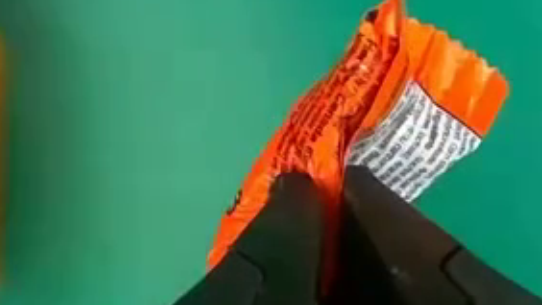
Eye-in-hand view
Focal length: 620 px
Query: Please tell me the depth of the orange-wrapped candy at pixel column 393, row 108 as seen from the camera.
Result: 4.3 inches.
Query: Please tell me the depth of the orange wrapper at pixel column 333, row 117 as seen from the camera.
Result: 4.2 inches.
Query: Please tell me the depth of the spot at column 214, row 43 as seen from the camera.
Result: 8.2 inches.
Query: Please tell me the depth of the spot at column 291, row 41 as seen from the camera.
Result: 8.1 inches.
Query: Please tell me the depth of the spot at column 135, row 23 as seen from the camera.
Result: 8.4 inches.
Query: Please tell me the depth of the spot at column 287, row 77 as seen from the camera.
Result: 8.0 inches.
